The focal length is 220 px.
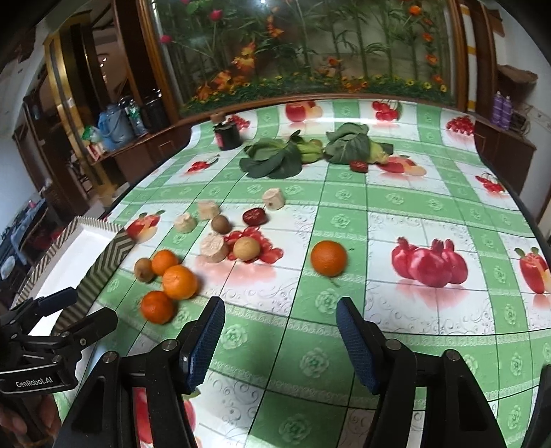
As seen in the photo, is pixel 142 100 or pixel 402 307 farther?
pixel 142 100

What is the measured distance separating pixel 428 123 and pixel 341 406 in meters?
0.530

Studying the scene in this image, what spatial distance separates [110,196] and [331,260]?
2.386 meters

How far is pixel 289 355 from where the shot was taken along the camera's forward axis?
0.136 meters

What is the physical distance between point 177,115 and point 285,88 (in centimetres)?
73.2

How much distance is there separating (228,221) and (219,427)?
0.672 feet

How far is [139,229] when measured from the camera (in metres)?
0.304

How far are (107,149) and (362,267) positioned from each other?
6.347 feet

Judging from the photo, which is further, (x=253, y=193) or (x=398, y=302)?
(x=253, y=193)

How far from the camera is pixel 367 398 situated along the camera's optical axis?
99mm

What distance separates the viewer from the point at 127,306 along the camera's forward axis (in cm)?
19.2

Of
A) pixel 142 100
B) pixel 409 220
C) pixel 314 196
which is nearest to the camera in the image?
pixel 409 220

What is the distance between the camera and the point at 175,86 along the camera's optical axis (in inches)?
45.18

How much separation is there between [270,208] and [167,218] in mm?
165

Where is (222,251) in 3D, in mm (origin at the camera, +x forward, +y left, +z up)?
(213, 53, -27)

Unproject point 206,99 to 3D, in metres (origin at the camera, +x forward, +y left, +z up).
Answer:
(1.175, 0.431, 0.798)

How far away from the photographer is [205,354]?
0.239ft

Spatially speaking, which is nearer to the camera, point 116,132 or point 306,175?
point 306,175

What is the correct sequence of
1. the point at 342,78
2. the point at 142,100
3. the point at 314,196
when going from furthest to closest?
the point at 142,100 > the point at 342,78 > the point at 314,196

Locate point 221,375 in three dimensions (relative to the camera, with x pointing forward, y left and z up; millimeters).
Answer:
(129, 41, -111)

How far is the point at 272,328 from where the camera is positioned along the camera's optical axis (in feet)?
0.510

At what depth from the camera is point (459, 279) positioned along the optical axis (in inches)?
5.76

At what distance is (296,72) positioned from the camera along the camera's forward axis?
1018 mm
